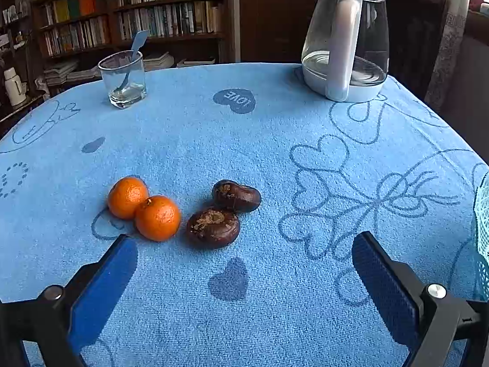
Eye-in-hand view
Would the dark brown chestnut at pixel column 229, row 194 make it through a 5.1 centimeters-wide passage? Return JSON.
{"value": true}
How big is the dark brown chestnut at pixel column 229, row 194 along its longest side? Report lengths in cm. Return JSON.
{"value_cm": 4.3}
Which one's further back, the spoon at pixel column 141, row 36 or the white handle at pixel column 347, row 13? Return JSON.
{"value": "spoon"}
